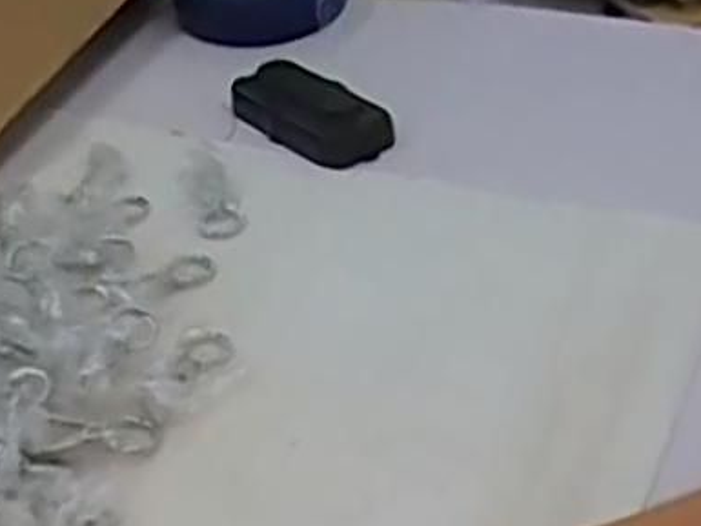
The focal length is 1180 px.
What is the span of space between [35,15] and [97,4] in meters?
0.056

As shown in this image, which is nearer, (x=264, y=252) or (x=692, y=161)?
(x=264, y=252)

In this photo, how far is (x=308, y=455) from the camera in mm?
484

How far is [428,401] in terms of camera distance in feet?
1.615

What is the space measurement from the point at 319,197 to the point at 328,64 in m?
0.278

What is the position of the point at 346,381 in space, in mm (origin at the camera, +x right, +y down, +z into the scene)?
(-2, 52, 513)

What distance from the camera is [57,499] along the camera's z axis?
1.467 feet

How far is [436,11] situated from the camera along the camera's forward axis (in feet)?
2.620

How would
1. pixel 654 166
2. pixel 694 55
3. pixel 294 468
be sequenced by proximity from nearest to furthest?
1. pixel 294 468
2. pixel 694 55
3. pixel 654 166

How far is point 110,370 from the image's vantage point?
1.594ft

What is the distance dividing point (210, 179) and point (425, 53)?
26.7cm

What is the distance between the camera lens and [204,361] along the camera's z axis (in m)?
0.524

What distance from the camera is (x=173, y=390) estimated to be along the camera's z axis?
0.490m

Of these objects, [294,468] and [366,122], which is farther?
[366,122]

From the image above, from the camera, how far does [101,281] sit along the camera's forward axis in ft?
1.859

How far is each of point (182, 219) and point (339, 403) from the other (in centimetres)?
15.0

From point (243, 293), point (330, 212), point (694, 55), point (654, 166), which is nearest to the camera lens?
point (243, 293)

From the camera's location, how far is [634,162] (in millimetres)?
822

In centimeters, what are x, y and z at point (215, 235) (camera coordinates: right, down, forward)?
(-6.8, -1.4, 59.3)

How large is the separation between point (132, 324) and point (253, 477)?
3.58 inches

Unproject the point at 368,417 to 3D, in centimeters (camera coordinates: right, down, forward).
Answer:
(0.8, 6.6, 49.7)

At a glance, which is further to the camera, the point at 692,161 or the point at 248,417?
the point at 692,161

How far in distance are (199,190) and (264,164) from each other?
44 millimetres
